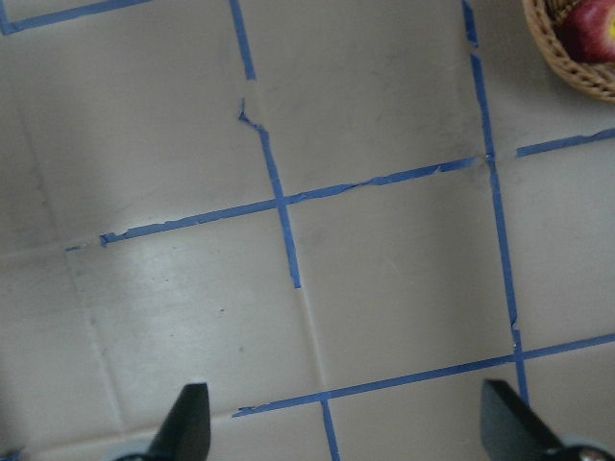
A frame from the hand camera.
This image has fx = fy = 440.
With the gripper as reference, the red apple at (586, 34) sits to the right.
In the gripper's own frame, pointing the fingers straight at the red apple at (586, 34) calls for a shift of 24.5cm to the right and 21.7cm up.
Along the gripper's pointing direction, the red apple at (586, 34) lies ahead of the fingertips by 27.0cm.
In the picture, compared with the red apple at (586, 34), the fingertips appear lower.
